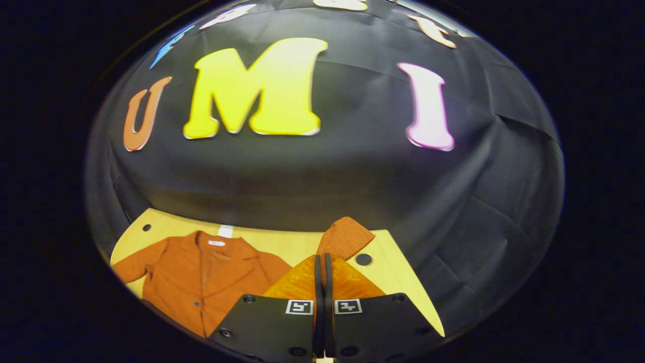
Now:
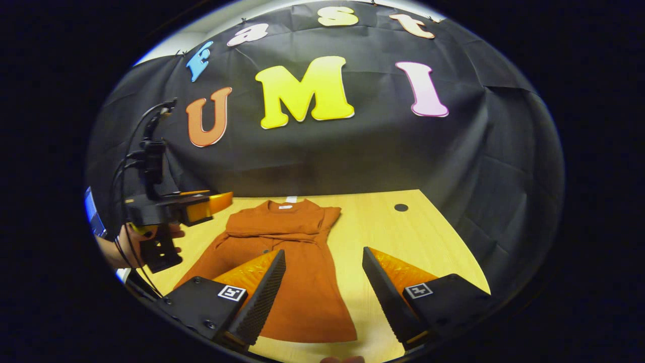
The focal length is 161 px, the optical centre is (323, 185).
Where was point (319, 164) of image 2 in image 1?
[257, 197]
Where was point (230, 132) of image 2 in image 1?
[154, 138]
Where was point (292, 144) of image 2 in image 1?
[221, 166]
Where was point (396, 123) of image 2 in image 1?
[379, 151]
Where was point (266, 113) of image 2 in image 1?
[191, 115]
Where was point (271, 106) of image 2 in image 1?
[199, 106]
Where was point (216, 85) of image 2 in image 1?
[163, 73]
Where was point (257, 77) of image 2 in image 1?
[197, 64]
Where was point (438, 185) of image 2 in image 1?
[411, 226]
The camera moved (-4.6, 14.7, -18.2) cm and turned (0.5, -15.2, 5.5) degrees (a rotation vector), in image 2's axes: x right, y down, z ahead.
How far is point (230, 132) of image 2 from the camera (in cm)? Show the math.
Match in image 1: (154, 138)
Lens distortion: too large to triangulate
Estimated depth ≈ 58.6 cm
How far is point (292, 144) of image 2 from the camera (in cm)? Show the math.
Match in image 1: (221, 166)
Lens distortion: too large to triangulate
Estimated depth ≈ 58.5 cm
